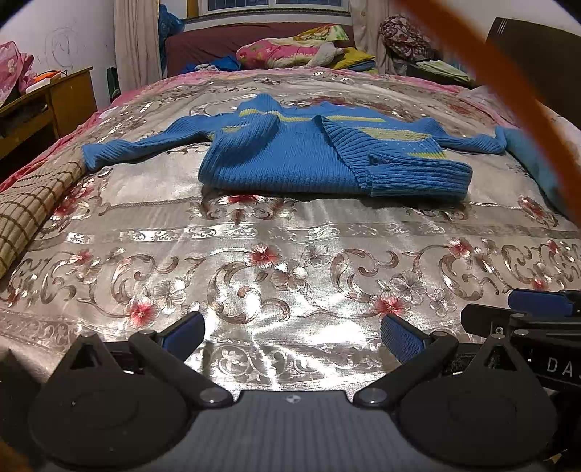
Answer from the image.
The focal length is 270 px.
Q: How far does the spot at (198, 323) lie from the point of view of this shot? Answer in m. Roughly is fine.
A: roughly 0.13 m
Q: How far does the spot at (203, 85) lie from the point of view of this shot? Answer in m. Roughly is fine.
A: roughly 0.77 m
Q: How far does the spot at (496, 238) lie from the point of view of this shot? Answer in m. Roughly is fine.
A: roughly 0.23 m
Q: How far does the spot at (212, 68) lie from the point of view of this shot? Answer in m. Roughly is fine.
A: roughly 1.52 m
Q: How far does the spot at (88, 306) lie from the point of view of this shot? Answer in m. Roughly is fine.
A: roughly 0.17 m
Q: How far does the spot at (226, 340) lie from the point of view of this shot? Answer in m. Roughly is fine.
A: roughly 0.16 m
